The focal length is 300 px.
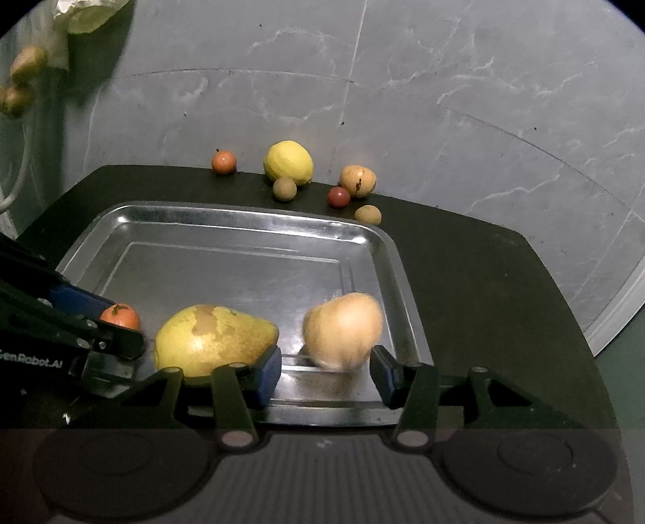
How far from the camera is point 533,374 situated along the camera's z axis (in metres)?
0.226

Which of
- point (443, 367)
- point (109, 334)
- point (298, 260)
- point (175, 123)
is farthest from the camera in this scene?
point (175, 123)

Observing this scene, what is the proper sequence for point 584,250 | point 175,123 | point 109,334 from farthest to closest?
point 584,250 → point 175,123 → point 109,334

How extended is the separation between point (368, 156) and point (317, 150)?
0.223ft

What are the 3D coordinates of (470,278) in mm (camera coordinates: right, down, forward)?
(160, -3, 315)

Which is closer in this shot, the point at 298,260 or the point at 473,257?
the point at 298,260

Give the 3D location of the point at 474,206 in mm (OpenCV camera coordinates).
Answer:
(220, -114, 406)

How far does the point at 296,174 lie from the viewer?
338 millimetres

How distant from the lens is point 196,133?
0.347m

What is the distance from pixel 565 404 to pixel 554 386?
2.3 centimetres

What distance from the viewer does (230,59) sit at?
0.920 ft

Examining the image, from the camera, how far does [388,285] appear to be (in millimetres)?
261

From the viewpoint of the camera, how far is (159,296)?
0.676ft

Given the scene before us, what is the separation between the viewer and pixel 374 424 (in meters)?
0.169

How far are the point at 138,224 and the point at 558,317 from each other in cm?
51.8

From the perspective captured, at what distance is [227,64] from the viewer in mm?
285

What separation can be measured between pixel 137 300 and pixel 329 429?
0.558 ft

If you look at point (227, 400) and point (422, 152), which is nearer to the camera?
point (227, 400)

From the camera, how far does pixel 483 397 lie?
0.071 m

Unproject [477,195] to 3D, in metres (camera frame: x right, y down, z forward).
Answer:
(0.220, -0.128, 0.393)

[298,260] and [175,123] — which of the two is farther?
[175,123]

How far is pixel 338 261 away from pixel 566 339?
296 millimetres

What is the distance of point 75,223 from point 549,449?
0.407m
